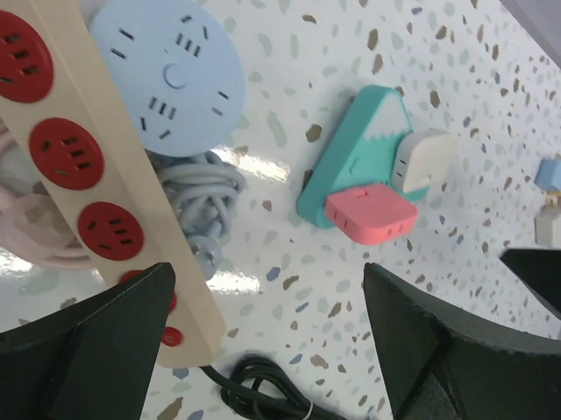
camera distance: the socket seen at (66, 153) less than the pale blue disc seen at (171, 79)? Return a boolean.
True
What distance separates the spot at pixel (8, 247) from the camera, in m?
0.196
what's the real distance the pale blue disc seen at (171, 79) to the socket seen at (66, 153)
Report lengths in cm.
8.0
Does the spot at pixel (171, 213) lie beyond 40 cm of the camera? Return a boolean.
False
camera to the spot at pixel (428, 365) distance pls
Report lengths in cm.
8.4
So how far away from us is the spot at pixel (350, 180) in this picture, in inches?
11.6
